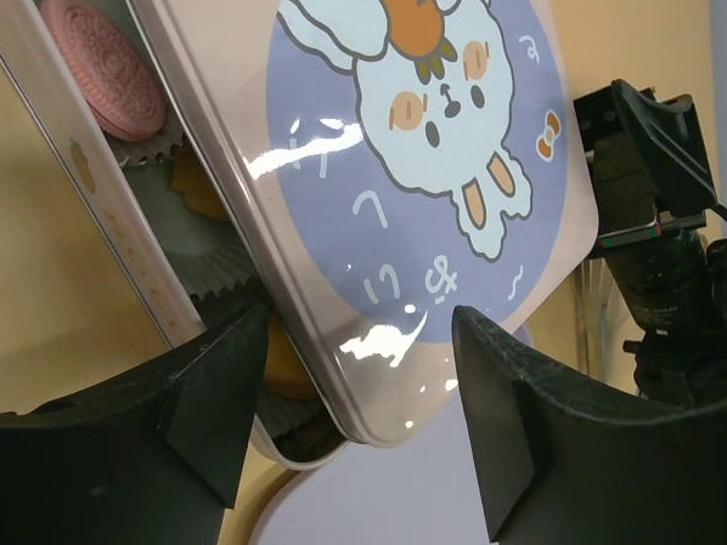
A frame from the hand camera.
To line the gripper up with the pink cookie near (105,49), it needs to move 7.2 centimetres left.
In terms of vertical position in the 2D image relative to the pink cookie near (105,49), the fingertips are further down.
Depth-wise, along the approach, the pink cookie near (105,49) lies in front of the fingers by 5.1 centimetres.
